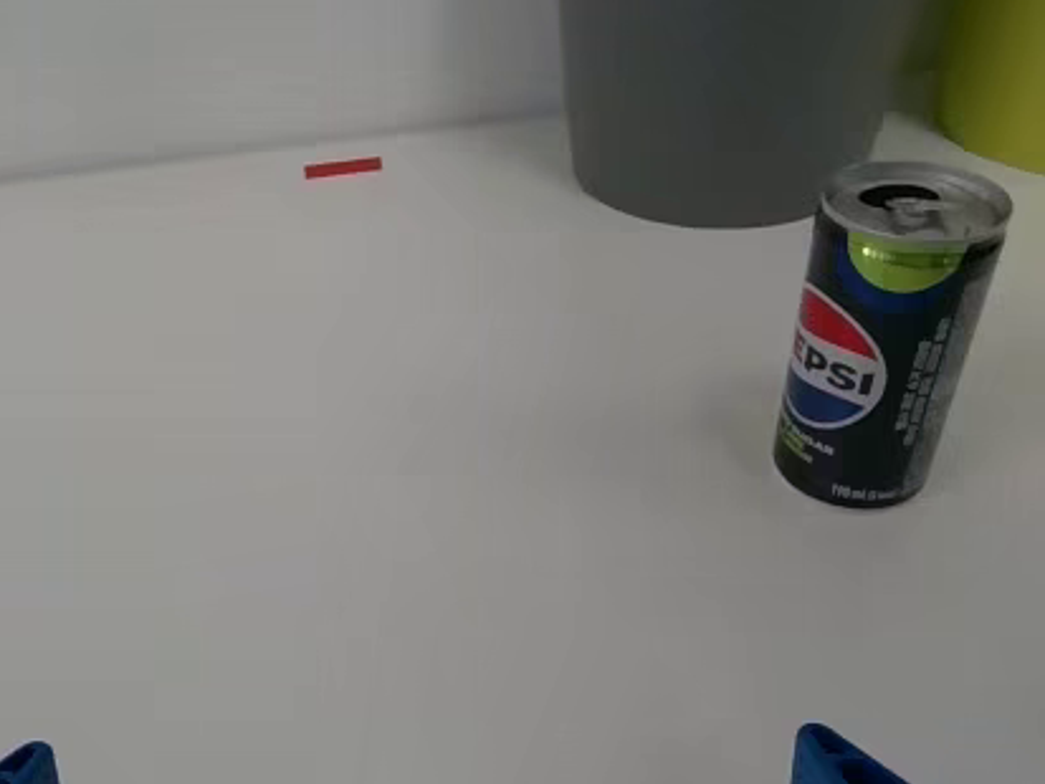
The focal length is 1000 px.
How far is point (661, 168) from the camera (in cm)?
49.4
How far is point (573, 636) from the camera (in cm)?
30.2
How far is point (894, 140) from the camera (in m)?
0.564
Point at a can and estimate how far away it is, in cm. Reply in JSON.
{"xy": [894, 287], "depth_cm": 28.2}
